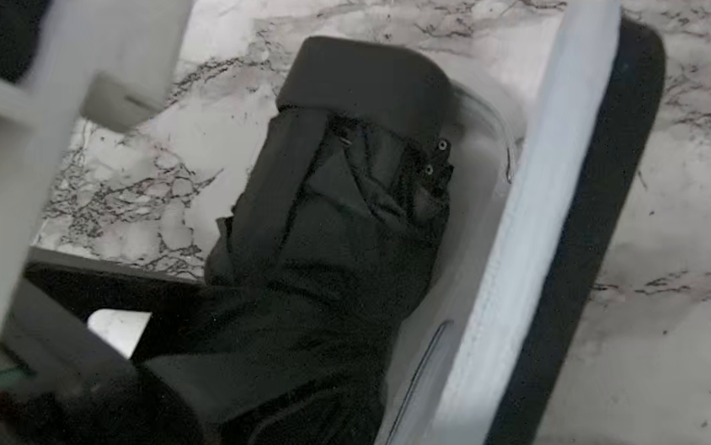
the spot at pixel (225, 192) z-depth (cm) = 26
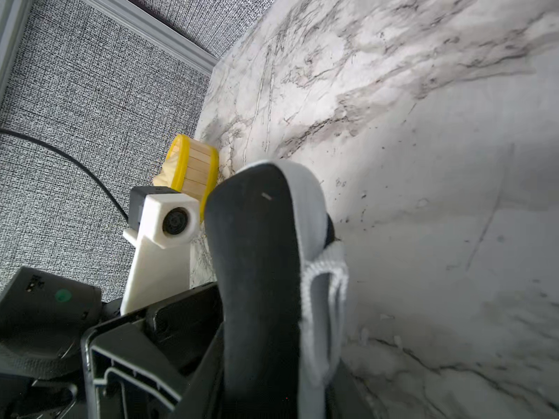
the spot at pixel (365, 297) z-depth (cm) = 14
